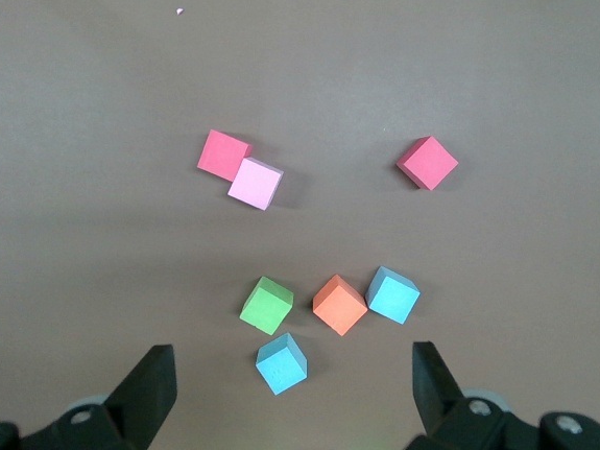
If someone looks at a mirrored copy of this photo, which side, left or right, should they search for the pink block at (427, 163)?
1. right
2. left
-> 2
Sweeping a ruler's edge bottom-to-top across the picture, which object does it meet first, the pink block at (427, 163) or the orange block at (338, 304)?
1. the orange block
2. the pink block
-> 1
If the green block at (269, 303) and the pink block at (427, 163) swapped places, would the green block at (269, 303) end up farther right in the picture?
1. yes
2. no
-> 1
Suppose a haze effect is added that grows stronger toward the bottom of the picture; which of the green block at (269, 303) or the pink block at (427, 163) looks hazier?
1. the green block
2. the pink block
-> 1
